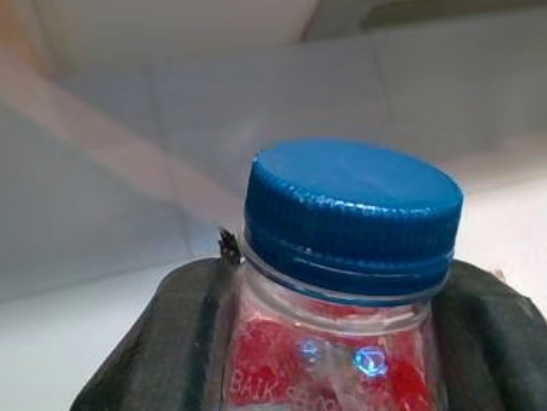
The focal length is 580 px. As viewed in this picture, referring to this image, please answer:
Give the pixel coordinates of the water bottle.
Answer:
(340, 346)

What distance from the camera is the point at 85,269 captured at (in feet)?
1.87

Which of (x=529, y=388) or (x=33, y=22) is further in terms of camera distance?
(x=33, y=22)

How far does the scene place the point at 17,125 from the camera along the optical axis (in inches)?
22.78

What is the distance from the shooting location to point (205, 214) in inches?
24.18

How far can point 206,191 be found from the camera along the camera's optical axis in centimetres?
61.9

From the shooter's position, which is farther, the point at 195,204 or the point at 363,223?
the point at 195,204

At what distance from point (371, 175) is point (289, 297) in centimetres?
2.0

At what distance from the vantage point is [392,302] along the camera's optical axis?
0.07 meters

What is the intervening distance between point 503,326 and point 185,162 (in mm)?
567

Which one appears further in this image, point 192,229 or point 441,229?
point 192,229

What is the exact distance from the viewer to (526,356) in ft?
0.21

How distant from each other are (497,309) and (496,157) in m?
0.74

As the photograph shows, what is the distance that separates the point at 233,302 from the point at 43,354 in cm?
52.5

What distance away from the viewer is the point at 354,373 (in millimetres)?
78

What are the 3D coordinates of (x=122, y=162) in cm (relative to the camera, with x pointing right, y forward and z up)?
(-15.5, 60.1, 4.4)

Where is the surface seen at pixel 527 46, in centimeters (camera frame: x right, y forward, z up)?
(35.3, 80.3, 22.1)

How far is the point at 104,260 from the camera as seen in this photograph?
57.8cm
